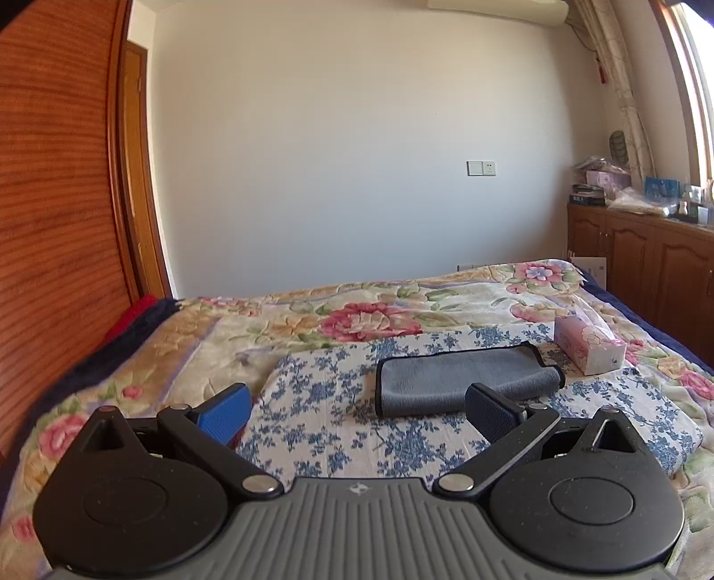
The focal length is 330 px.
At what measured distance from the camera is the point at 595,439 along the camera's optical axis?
69 millimetres

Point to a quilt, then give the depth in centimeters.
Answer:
(366, 317), 90.2 centimeters

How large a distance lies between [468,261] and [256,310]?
4.188ft

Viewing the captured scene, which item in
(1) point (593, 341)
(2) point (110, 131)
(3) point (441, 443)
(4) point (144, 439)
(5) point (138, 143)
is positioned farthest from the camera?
(5) point (138, 143)

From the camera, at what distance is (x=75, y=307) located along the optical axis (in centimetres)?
59.7

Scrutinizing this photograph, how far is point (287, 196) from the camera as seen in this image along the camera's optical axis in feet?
5.598

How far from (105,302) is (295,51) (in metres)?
1.602

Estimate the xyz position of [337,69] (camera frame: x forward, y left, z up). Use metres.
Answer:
(1.460, 0.127, 1.297)

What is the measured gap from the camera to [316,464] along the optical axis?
1.234 feet

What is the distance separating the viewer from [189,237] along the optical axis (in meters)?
1.772

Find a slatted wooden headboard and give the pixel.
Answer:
[54,188]

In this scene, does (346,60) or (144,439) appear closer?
(144,439)

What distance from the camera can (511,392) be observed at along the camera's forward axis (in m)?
0.433

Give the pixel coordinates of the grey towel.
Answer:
[464, 379]

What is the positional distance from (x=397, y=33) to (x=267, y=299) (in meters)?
1.617

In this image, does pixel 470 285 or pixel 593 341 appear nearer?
pixel 593 341

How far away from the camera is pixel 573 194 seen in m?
1.608

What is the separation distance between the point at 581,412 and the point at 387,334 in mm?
473

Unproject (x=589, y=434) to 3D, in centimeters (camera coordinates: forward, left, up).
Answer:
(7.1, -6.3, -3.5)

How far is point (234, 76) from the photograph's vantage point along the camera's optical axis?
56.82 inches

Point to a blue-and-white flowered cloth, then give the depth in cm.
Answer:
(321, 428), 44.6 cm
